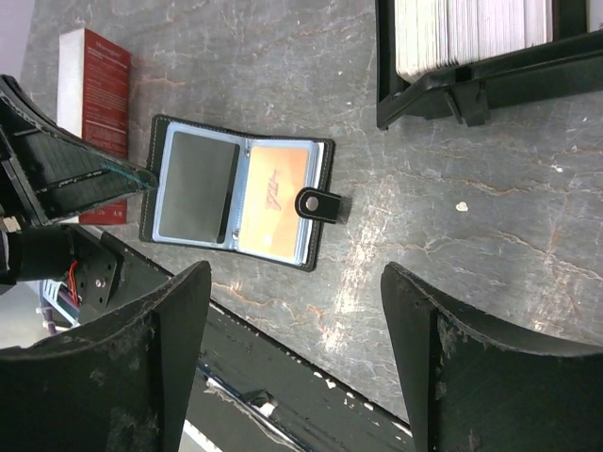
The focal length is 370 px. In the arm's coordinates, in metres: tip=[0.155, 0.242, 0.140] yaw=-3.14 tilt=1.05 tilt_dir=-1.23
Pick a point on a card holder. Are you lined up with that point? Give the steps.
Card holder: pixel (231, 184)
Going straight down, the gripper lands at: (388, 262)
Error right in the picture ≈ -0.126 m
Error up in the picture ≈ 0.066 m
Picture right, in the arm's axes = (cos(yaw), sin(yaw)) = (cos(-3.14), sin(-3.14)) = (-1.000, -0.002)
Picture up, in the arm's axes = (-sin(yaw), cos(yaw)) = (0.002, -1.000)
Move = error right × picture right + error up × picture up = -0.126 × (-1.000, -0.002) + 0.066 × (0.002, -1.000) = (0.126, -0.066) m
New position = tip + move = (0.155, 0.242) + (0.126, -0.066) = (0.281, 0.176) m
Distance to move = √(0.126² + (-0.066)²) = 0.142 m
Lined up (within 0.02 m)? 0.142 ≥ 0.02, so no
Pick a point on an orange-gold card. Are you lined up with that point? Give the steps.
Orange-gold card: pixel (277, 169)
Going straight down, the gripper lands at: (388, 262)
Error right in the picture ≈ -0.084 m
Error up in the picture ≈ 0.075 m
Picture right, in the arm's axes = (cos(yaw), sin(yaw)) = (cos(-3.14), sin(-3.14)) = (-1.000, -0.002)
Picture up, in the arm's axes = (-sin(yaw), cos(yaw)) = (0.002, -1.000)
Move = error right × picture right + error up × picture up = -0.084 × (-1.000, -0.002) + 0.075 × (0.002, -1.000) = (0.084, -0.075) m
New position = tip + move = (0.155, 0.242) + (0.084, -0.075) = (0.239, 0.167) m
Distance to move = √(0.084² + (-0.075)²) = 0.113 m
Lined up (within 0.02 m)? 0.113 ≥ 0.02, so no
